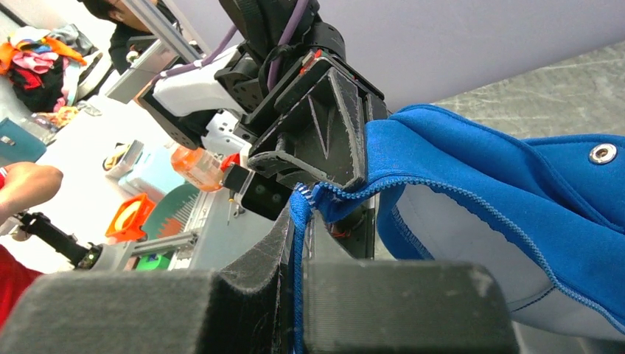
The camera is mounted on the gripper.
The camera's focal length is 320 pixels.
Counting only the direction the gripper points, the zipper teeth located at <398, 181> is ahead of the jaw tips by 1.0 cm.
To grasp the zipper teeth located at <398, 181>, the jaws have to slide right.
